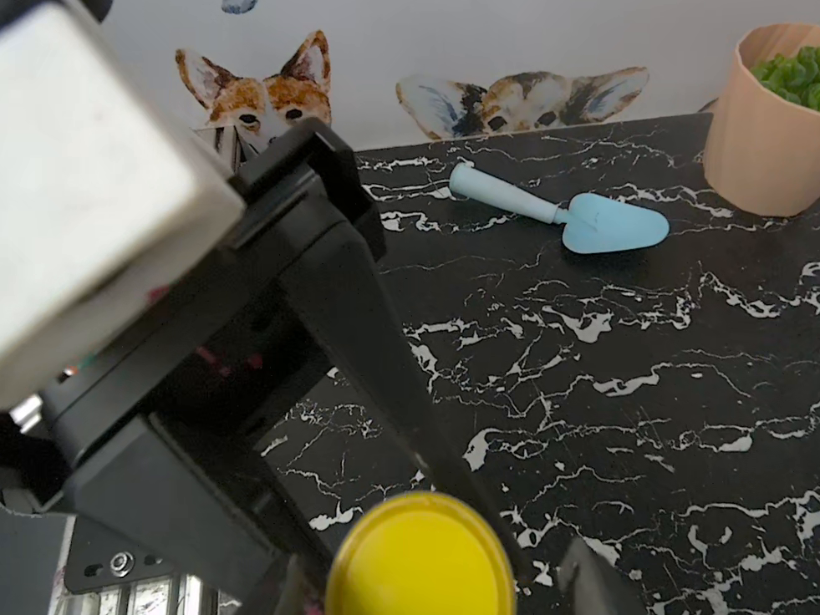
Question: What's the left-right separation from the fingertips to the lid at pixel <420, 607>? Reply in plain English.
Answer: 0.004 meters left, roughly.

